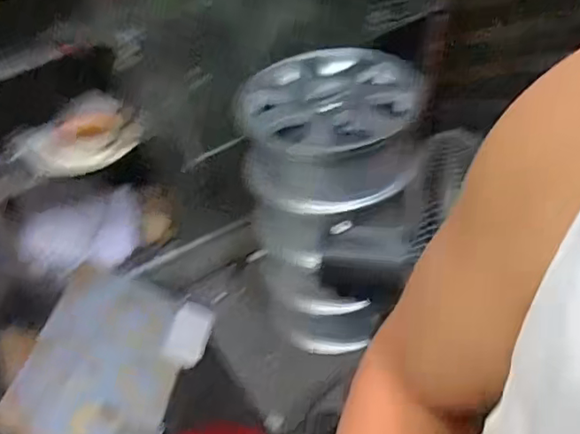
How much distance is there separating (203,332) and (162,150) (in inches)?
23.45

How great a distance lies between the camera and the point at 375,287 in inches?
39.58

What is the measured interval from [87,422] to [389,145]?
947 mm

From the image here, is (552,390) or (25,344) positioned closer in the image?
(552,390)

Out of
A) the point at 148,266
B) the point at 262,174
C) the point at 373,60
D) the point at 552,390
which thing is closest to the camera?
the point at 552,390

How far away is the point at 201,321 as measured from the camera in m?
1.905

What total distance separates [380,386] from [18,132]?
1468mm

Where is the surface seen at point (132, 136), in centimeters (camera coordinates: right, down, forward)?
(-43.1, -21.9, 165.9)

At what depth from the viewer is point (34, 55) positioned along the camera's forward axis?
1.563 metres

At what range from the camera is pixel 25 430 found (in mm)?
1375

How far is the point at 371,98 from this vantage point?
4.347ft

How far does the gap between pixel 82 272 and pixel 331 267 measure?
106.7cm

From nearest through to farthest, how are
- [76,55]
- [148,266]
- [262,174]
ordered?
[262,174]
[76,55]
[148,266]

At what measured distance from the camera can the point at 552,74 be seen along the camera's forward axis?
25.2 cm

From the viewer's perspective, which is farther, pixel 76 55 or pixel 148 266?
pixel 148 266

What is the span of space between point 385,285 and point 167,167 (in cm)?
97.6

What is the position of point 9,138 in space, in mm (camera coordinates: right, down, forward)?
(-730, -204, 1582)

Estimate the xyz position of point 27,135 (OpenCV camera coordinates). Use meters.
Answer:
(-0.700, -0.215, 1.617)

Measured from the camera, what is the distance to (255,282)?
1.984m

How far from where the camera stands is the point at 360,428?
39.2 cm

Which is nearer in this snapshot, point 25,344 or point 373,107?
point 373,107

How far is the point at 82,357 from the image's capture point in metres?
1.587

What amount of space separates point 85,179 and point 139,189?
165 mm
